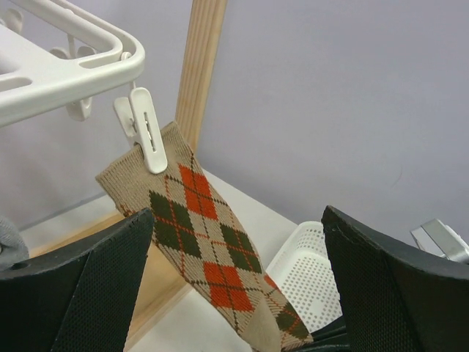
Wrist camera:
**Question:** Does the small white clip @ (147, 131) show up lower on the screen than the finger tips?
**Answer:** No.

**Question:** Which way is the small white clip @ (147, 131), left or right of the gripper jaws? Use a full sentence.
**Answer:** Relative to my fingers, the small white clip @ (147, 131) is on my left.

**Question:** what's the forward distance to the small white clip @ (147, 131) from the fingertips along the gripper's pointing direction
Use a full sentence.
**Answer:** To be level with the small white clip @ (147, 131), the gripper must still advance 2.2 in.

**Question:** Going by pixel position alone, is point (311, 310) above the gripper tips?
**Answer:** No.

